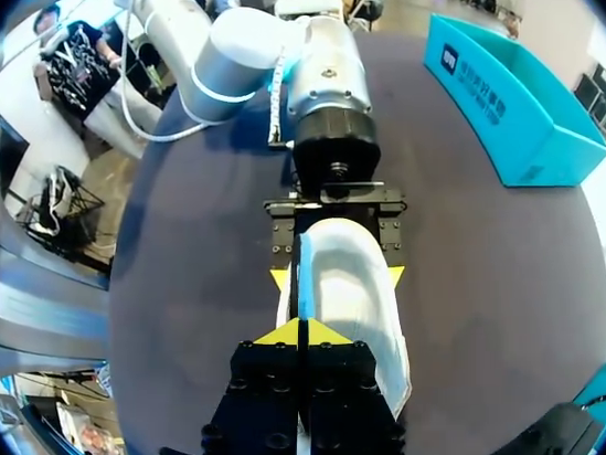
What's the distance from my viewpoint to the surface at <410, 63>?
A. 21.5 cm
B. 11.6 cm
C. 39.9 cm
C. 39.9 cm
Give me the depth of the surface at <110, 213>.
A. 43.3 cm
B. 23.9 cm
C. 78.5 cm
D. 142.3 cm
D. 142.3 cm
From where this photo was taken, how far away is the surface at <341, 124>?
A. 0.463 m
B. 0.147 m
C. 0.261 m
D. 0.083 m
B. 0.147 m
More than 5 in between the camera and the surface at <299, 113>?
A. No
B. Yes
B. Yes
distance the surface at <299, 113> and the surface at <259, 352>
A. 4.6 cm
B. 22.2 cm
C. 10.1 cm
B. 22.2 cm
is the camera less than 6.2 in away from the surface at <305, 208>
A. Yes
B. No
B. No
